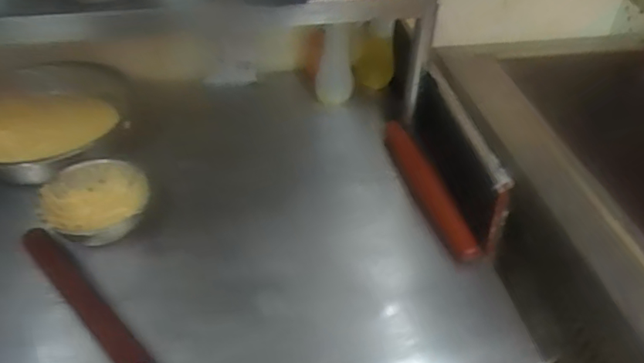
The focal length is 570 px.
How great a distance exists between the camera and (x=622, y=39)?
51.56 inches

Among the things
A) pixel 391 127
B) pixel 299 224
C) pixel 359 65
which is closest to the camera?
pixel 299 224

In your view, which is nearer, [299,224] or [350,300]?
[350,300]

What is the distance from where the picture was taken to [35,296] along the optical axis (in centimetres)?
87.2

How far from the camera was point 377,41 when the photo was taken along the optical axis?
123.7cm

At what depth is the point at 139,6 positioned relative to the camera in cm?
99.3

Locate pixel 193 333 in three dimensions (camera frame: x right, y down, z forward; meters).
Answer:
(-0.186, 0.220, 0.824)

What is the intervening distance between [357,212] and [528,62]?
559 millimetres

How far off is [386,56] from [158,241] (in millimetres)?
656

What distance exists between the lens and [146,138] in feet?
4.03

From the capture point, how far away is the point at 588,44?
4.244ft

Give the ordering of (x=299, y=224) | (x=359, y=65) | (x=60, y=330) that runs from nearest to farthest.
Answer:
1. (x=60, y=330)
2. (x=299, y=224)
3. (x=359, y=65)

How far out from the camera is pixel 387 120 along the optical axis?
1197 mm

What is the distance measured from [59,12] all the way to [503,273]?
0.95m

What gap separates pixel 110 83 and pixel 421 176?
2.407ft

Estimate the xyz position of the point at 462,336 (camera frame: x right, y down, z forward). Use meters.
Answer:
(0.197, 0.218, 0.800)

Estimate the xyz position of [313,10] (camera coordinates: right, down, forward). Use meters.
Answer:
(-0.015, -0.295, 0.982)

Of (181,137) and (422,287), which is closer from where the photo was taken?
(422,287)

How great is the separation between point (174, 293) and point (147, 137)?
47.0cm

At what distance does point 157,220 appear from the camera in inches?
38.60

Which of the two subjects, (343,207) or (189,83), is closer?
(343,207)

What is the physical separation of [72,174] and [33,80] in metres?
0.40

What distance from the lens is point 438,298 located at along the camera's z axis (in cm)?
85.1
